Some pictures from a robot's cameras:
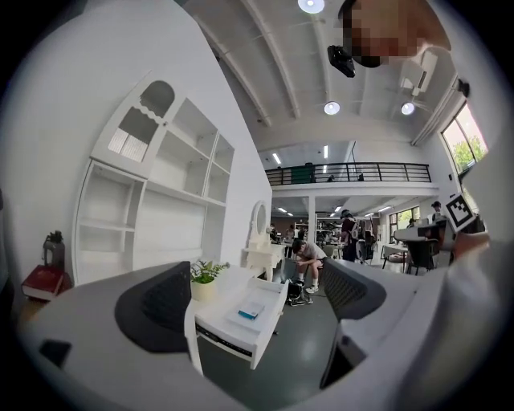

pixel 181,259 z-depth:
0.84 m.
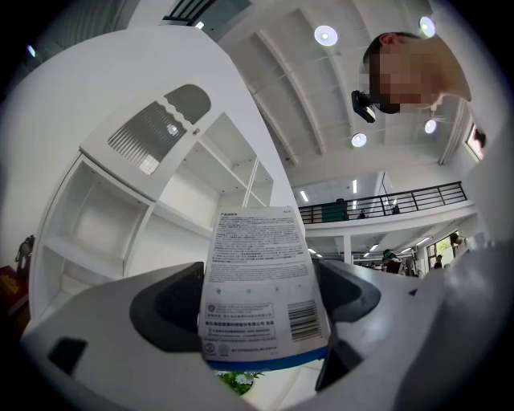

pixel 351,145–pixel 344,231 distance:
3.99 m.
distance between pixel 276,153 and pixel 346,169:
4.31 m.
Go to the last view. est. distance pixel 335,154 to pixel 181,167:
6.23 m.
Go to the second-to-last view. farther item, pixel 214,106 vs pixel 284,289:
Pixel 214,106.
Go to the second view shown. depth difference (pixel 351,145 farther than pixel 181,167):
3.80 m.
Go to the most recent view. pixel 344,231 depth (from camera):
3.47 m.
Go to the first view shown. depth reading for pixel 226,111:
1.37 m.
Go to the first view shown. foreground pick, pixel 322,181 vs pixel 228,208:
Pixel 228,208.
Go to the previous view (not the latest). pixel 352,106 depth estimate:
3.63 m.
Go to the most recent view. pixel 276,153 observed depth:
1.87 m.
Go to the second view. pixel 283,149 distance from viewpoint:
5.36 m.
